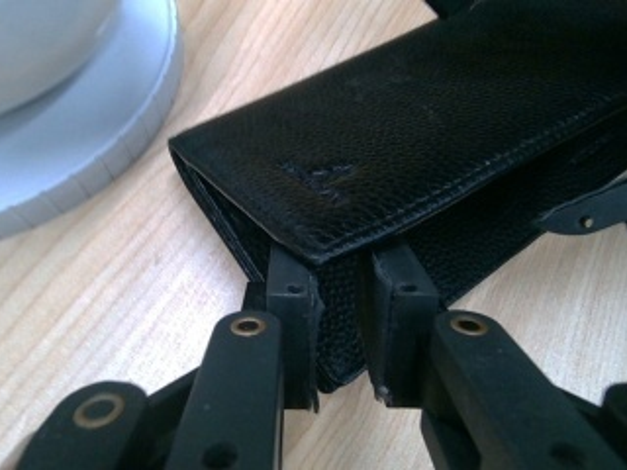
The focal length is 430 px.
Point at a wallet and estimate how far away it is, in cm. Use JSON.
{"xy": [420, 147], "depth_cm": 9.6}
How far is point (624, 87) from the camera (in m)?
0.103
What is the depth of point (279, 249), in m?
0.086
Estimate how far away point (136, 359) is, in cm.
13.0
